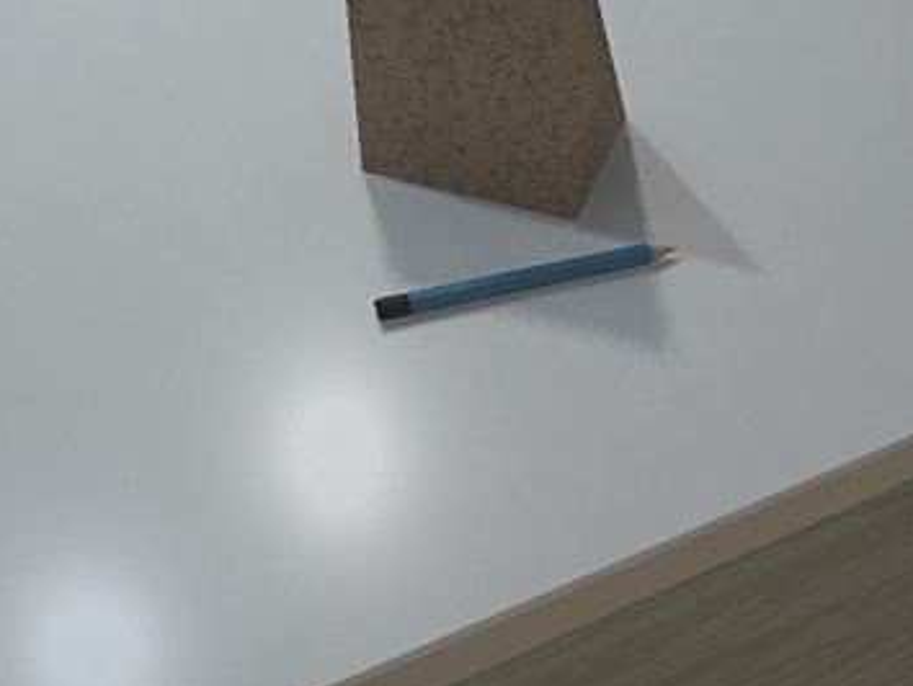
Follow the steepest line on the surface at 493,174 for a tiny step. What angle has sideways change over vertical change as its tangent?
0°
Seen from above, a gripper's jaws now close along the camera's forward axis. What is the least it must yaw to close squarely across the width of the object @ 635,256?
16°
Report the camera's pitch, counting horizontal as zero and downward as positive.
46°
